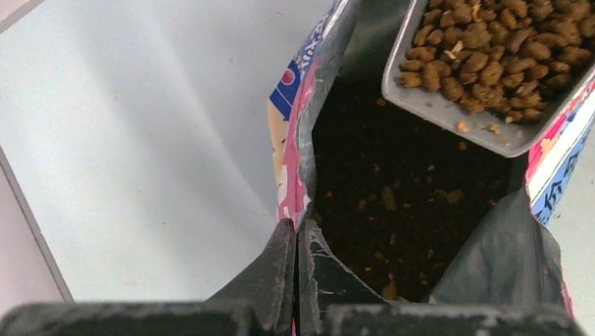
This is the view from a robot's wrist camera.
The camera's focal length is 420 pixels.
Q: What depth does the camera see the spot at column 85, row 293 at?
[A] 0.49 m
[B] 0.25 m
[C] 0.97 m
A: A
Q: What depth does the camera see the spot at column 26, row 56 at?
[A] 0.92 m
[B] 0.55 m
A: B
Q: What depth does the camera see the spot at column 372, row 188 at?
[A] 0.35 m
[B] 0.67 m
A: A
